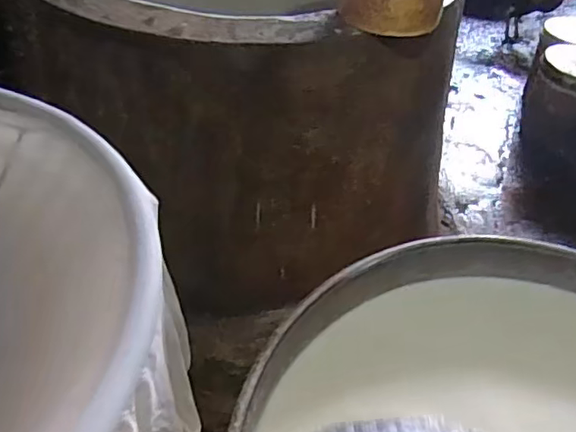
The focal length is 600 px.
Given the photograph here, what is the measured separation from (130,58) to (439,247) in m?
0.794

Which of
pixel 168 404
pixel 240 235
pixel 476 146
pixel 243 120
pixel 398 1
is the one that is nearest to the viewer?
pixel 168 404

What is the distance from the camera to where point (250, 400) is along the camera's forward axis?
700 millimetres

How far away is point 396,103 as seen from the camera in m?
1.472

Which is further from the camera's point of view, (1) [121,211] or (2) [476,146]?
(2) [476,146]

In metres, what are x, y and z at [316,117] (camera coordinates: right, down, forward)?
(0.064, -0.222, 1.334)

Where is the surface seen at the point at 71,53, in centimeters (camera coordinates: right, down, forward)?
(-46.7, -35.5, 134.2)

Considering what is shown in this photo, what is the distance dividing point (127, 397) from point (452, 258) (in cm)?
55.7

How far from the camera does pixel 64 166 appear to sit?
0.804 meters

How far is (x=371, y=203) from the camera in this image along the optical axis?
1585mm

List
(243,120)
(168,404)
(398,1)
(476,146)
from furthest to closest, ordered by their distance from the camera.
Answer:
(476,146), (243,120), (398,1), (168,404)

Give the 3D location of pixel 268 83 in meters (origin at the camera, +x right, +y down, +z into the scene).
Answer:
(-0.041, -0.284, 1.281)

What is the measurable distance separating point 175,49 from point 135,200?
0.602 m

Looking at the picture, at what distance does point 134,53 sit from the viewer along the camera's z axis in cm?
129.0

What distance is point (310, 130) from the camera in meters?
1.350

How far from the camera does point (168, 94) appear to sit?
1.303 metres

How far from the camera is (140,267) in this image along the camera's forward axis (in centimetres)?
63.3

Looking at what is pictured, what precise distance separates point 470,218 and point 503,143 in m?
0.600

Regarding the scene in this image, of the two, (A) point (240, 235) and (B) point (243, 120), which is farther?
(A) point (240, 235)

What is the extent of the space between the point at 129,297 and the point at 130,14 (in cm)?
83.5

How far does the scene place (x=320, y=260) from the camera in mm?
1598

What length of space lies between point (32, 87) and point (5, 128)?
2.390 feet

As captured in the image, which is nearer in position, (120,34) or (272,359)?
(272,359)
